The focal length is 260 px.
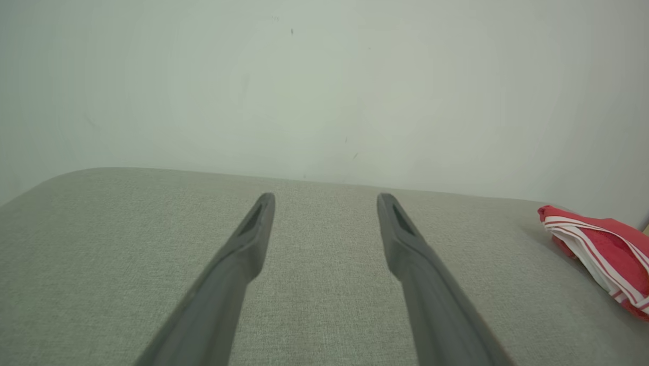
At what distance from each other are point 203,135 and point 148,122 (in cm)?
11.2

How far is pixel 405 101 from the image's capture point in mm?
585

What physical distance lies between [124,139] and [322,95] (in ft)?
1.426

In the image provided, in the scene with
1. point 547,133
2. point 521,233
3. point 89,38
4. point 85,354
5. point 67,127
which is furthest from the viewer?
point 547,133

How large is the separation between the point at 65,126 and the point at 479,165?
976mm

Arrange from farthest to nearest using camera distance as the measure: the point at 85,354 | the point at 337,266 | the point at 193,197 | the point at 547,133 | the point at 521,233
the point at 547,133
the point at 521,233
the point at 193,197
the point at 337,266
the point at 85,354

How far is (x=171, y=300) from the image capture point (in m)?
0.215

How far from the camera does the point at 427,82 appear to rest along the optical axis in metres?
0.573

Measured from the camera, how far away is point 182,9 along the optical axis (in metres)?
0.446

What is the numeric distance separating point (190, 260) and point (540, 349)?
340 millimetres

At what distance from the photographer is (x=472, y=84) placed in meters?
0.591

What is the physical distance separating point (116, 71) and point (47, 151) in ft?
0.812

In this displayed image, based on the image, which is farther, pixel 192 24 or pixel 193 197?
pixel 192 24

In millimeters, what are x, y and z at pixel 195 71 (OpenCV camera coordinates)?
(-257, -221, 495)

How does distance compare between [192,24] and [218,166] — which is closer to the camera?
[192,24]

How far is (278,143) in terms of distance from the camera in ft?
1.923

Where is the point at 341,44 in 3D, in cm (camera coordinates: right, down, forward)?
(3.4, -28.0, 51.3)

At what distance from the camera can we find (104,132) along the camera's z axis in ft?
1.702

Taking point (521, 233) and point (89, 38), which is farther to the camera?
point (89, 38)

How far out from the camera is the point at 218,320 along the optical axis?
65mm

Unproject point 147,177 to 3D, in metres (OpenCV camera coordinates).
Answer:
(-0.273, -0.008, 0.387)

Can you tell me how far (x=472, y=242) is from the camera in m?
0.358

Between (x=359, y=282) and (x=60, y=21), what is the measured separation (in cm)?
66.9
